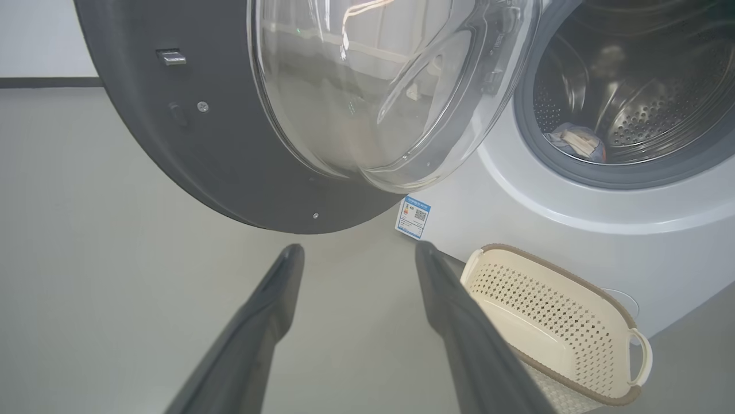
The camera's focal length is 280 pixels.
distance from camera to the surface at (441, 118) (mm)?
369 mm.
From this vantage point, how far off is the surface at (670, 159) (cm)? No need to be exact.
39 cm.
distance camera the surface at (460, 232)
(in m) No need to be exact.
0.62 m.
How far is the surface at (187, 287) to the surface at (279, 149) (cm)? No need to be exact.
46 cm.
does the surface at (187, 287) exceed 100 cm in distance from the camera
No.
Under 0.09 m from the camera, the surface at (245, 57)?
No.
